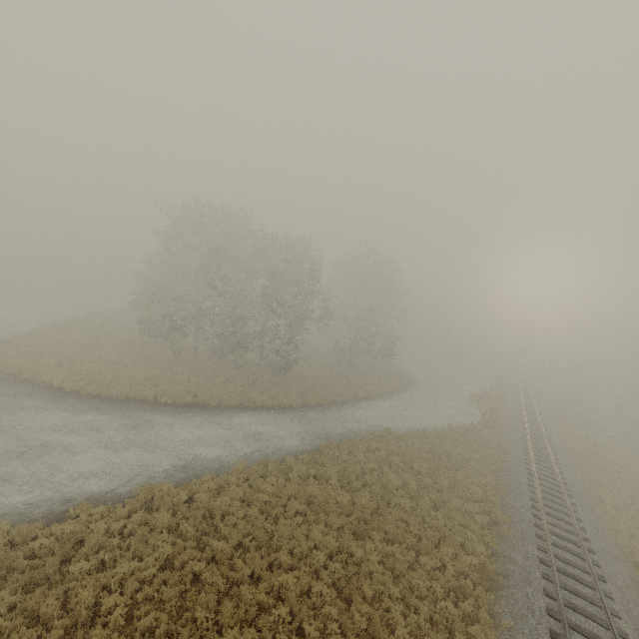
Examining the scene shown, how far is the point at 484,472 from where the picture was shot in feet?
72.4

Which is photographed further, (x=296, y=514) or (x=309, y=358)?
(x=309, y=358)

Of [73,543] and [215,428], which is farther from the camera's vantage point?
[215,428]

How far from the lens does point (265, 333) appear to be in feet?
99.8

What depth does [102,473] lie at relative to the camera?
48.3 ft

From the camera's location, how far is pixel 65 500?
12688 millimetres

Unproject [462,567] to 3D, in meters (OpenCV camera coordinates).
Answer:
(5.89, 10.20, 13.14)

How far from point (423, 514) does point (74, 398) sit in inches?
869

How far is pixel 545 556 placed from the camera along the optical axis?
1438 centimetres

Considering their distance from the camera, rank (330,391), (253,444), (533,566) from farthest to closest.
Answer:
(330,391)
(253,444)
(533,566)

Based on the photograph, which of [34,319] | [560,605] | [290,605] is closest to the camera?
[290,605]

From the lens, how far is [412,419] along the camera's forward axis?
31.0 metres

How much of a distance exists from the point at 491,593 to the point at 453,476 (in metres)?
8.74

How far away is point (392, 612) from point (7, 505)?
14.4 meters

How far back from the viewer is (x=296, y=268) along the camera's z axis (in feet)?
106

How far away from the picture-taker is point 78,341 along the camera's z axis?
30.7 metres

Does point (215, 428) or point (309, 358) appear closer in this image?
point (215, 428)

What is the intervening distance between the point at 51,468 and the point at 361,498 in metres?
14.4

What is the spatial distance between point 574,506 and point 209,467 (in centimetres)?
2173
